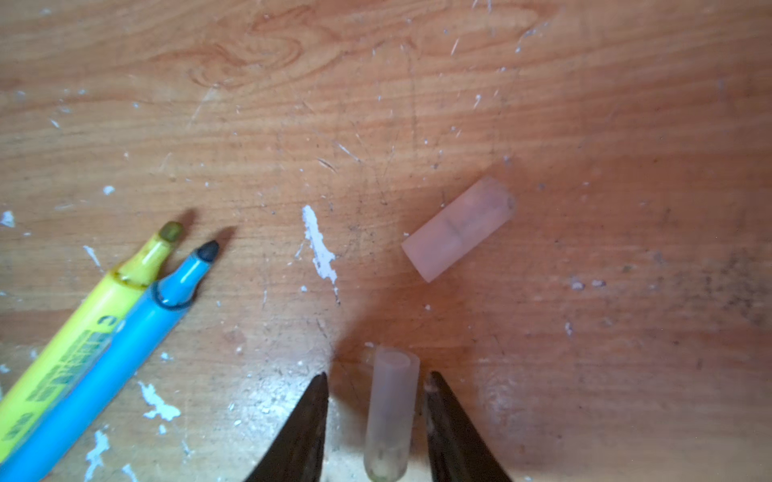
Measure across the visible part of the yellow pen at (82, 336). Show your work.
Physical span ≈ 1.6 cm
Edge pixels: (65, 322), (101, 352)
Span in the image = √((101 - 65)² + (352 - 322)²) = 47 px
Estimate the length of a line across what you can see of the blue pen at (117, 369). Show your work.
Physical span ≈ 1.3 cm
Edge pixels: (101, 356), (129, 379)
Span in the image = √((129 - 101)² + (379 - 356)²) = 36 px
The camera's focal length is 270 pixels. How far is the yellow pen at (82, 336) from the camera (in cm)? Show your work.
Distance from the camera = focal length × physical span / span in the image = 270 × 1.6 / 47 = 9.2 cm
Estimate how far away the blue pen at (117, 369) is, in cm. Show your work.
Distance from the camera = focal length × physical span / span in the image = 270 × 1.3 / 36 = 9.8 cm
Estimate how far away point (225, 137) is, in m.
0.11
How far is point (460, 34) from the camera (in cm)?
9.5
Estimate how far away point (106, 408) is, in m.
0.11
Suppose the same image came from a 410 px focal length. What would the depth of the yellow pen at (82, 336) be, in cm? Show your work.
Distance from the camera = focal length × physical span / span in the image = 410 × 1.6 / 47 = 14.0 cm
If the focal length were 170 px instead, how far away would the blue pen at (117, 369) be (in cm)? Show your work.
Distance from the camera = focal length × physical span / span in the image = 170 × 1.3 / 36 = 6.1 cm
